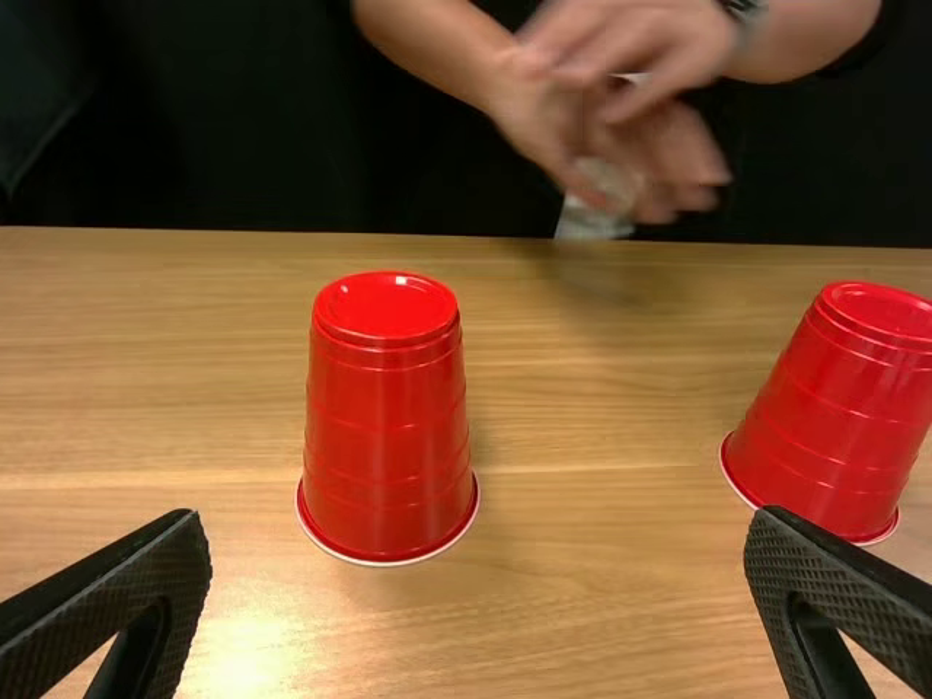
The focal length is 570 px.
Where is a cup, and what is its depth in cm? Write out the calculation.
Pixel: (386, 488)
Edge pixels: (388, 273), (388, 565)
Apparent size = 565 − 273 = 292 px
Physical size ≈ 13.6 cm
Distance = focal length × physical size / apparent size = 570 × 13.6 / 292 = 26.5 cm
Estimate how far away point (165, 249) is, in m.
0.531
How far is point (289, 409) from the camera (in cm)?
35.1
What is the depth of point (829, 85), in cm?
62.0
